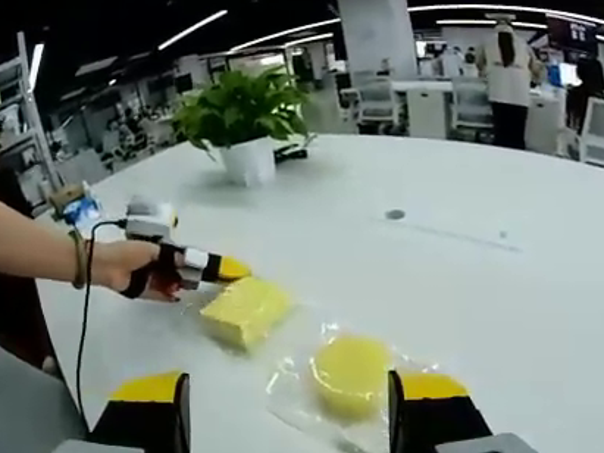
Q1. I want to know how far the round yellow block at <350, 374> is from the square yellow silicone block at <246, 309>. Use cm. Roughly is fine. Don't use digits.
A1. Fifteen centimetres

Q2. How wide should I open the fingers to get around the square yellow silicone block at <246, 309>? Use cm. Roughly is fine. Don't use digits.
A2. Ten centimetres

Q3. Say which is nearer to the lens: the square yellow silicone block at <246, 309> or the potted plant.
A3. The square yellow silicone block

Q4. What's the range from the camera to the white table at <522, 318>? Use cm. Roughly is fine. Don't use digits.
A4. Twenty-nine centimetres

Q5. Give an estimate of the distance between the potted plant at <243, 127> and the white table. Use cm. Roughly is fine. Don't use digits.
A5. Seventy-two centimetres

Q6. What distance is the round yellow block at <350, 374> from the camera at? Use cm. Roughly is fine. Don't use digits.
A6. Twenty-six centimetres

